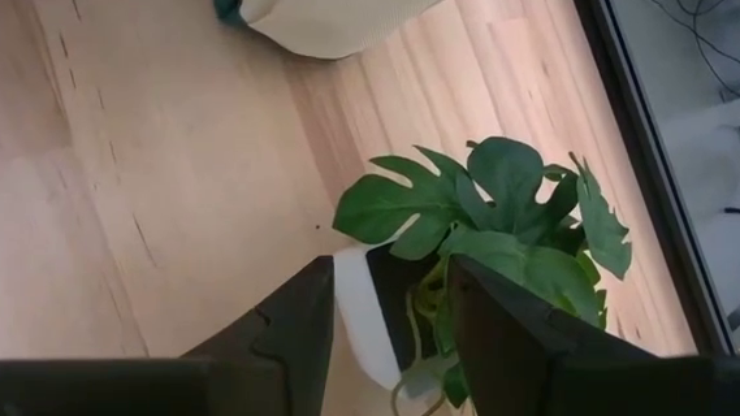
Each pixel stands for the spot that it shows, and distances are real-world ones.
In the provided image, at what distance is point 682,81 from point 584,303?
2.392 m

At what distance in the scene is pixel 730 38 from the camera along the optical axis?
7.245ft

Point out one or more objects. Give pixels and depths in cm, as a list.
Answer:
- potted plant [488, 224]: 14.1 cm

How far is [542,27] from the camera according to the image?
1.120 feet

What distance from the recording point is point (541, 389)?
6.5 cm

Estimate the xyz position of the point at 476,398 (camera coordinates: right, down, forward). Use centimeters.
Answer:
(2.2, 4.0, 8.9)

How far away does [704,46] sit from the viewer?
2.107 meters

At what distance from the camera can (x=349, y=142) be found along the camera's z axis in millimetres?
249

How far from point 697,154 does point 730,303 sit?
677 millimetres

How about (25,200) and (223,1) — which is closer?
(25,200)

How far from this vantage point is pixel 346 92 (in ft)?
0.828

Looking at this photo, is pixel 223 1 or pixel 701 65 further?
pixel 701 65

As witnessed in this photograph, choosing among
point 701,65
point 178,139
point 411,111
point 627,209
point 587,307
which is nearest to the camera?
point 587,307

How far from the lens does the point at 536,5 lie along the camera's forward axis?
1.121 ft

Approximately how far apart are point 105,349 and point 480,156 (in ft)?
0.581

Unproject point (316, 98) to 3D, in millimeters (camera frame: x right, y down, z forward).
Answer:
(-31, -64, 243)

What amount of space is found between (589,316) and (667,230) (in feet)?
1.006

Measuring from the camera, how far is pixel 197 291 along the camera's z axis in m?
0.200
